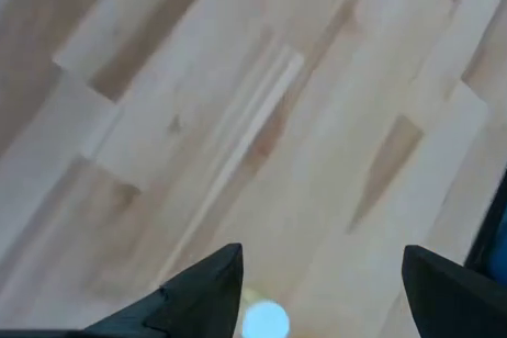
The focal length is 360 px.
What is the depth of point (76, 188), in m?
0.234
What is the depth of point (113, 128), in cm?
24.1
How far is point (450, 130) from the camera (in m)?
0.352
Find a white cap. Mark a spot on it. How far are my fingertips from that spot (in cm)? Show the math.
Where the fingertips would meet: at (330, 262), depth ~ 11.0 cm
White cap: at (267, 323), depth ~ 21.5 cm
Forward = object depth - fingertip depth = 21.5 - 11.0 = 10.5 cm
Right of the fingertips ~ -2.8 cm
Down from the fingertips ~ 5.5 cm
Total distance = sqrt(forward**2 + right**2 + down**2) = sqrt(10.5**2 + (-2.8)**2 + 5.5**2) = 12.2 cm
